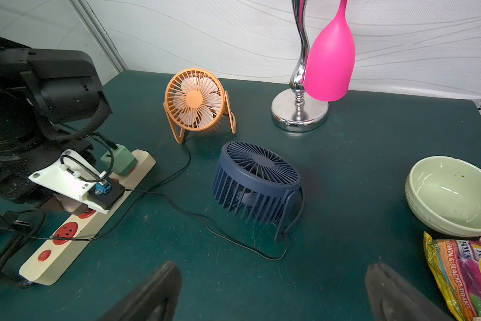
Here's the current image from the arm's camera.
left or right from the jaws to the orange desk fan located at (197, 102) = left
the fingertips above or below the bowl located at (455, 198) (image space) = below
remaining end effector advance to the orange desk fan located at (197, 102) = 14.8 inches
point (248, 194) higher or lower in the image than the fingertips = higher
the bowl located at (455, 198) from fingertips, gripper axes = 11.7 inches to the right, 4.0 inches down and 7.9 inches forward
